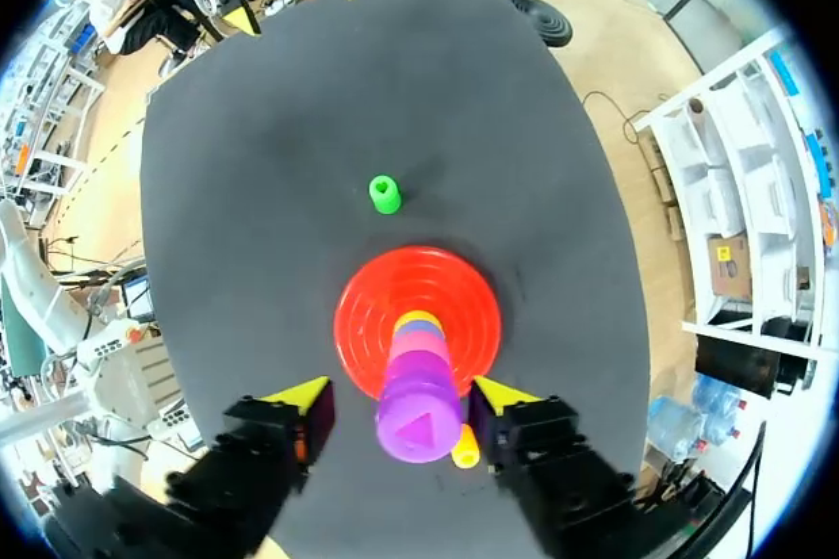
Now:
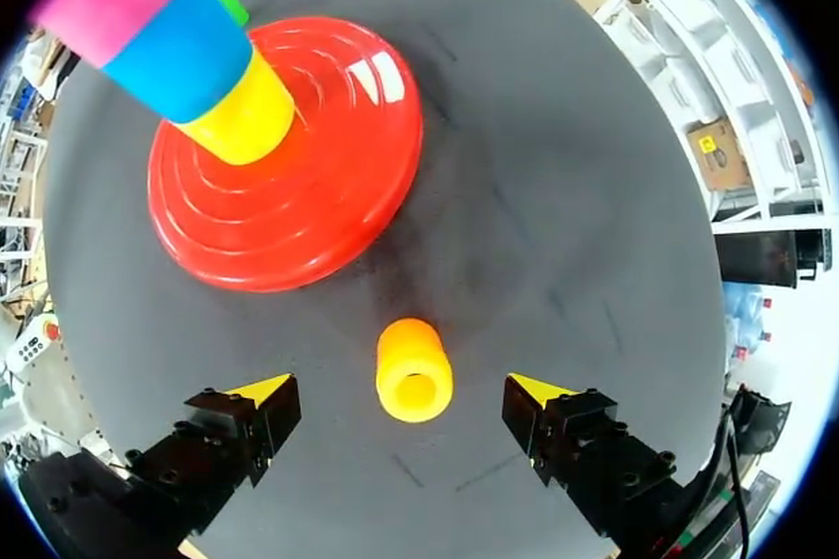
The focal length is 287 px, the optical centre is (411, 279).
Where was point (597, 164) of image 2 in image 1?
[578, 368]
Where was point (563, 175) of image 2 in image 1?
[556, 375]
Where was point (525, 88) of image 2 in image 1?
[558, 325]
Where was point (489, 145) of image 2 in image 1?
[526, 360]
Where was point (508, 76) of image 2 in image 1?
[552, 317]
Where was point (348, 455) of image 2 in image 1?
[421, 475]
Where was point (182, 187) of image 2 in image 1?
[373, 357]
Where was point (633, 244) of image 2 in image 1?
[582, 406]
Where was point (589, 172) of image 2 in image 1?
[571, 373]
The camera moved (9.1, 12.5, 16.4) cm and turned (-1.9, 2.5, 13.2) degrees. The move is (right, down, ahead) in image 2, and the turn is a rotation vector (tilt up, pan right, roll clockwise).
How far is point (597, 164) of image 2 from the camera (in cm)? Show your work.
Match in image 1: (578, 368)
Lens distortion: too large to triangulate
Estimated depth ≈ 14.3 cm
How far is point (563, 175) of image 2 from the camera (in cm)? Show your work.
Match in image 1: (556, 375)
Lens distortion: too large to triangulate
Estimated depth ≈ 14.3 cm
